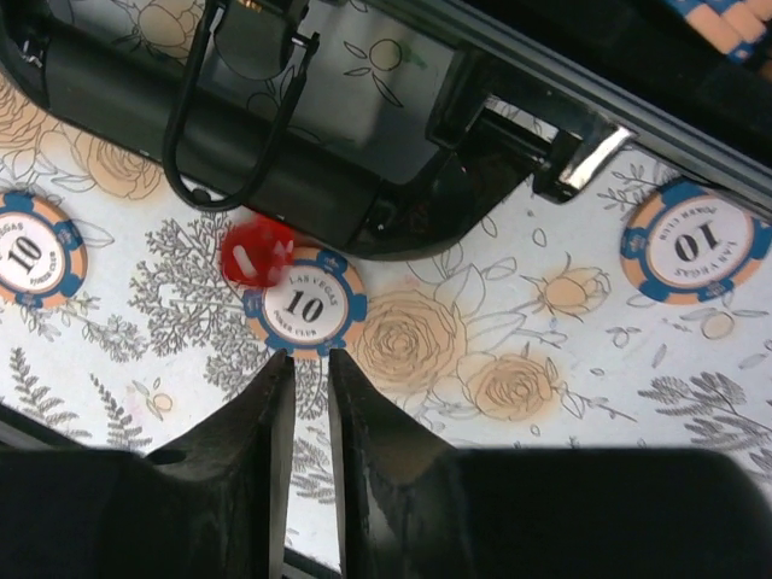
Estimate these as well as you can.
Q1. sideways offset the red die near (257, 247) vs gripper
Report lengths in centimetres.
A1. Left 1.6 centimetres.

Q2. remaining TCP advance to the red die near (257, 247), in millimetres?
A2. 31 millimetres.

